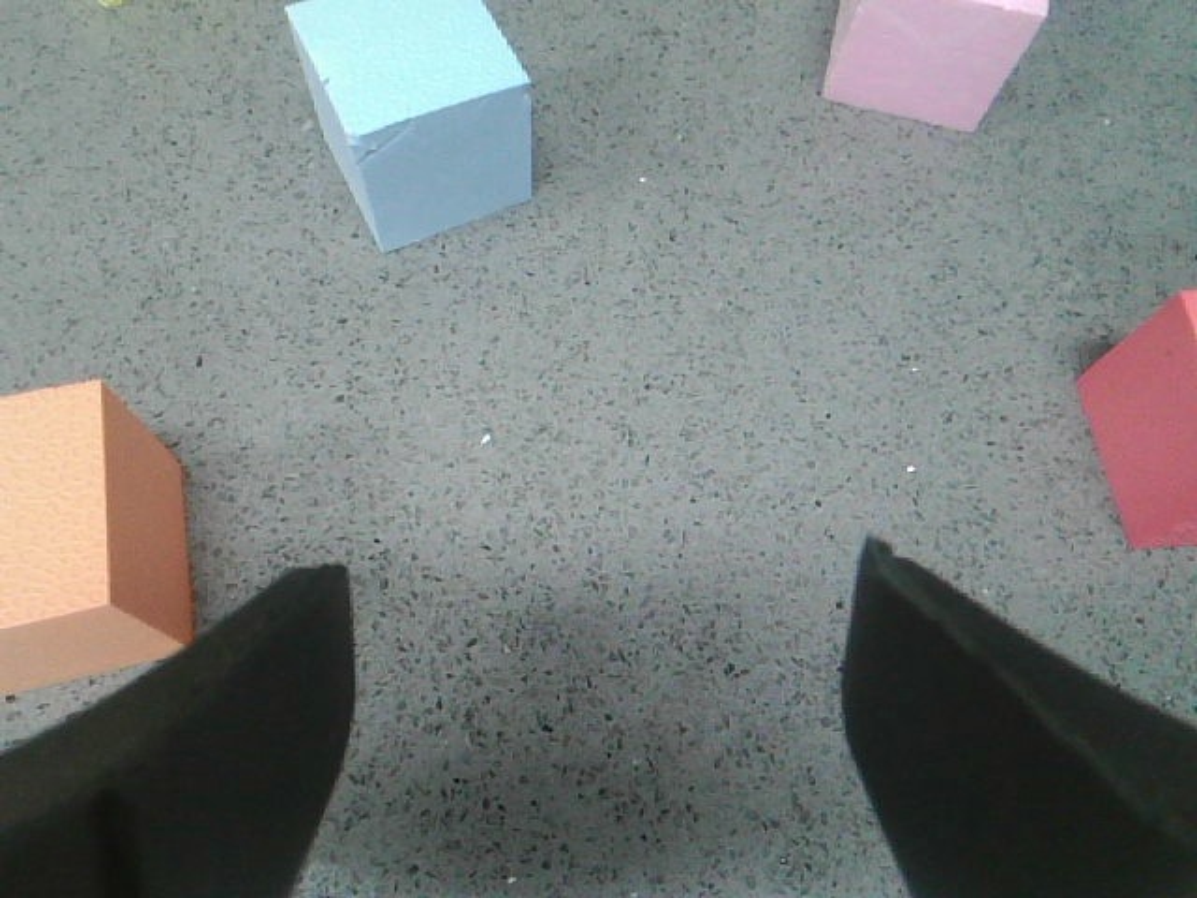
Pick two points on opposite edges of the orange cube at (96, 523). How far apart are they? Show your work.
True span ~ 8.2 cm
Opposite edges: (96, 382), (96, 672)
Span in pixels = 672 - 382 = 290 px
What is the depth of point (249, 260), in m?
0.326
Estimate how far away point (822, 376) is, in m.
0.320
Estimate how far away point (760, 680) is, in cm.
27.4
